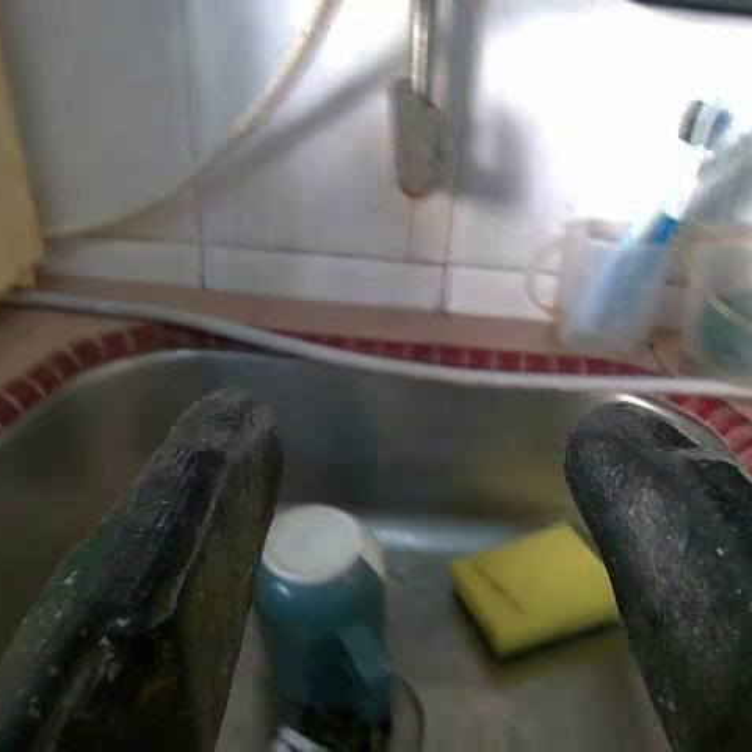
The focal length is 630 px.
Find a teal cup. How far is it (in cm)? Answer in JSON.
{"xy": [323, 603], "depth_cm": 32.2}
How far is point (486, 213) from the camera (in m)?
0.457
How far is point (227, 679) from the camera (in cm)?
7.7
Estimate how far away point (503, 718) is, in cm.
36.6
